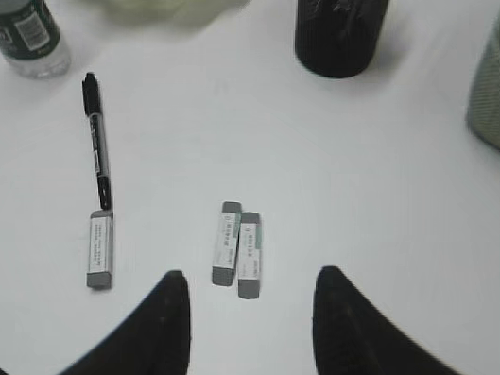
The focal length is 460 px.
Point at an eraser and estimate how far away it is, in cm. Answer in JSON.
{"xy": [226, 245], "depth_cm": 32.7}
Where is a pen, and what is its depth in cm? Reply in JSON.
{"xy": [92, 99], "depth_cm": 38.9}
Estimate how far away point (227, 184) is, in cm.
36.0
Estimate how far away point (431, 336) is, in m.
0.308
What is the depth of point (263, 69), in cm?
41.3
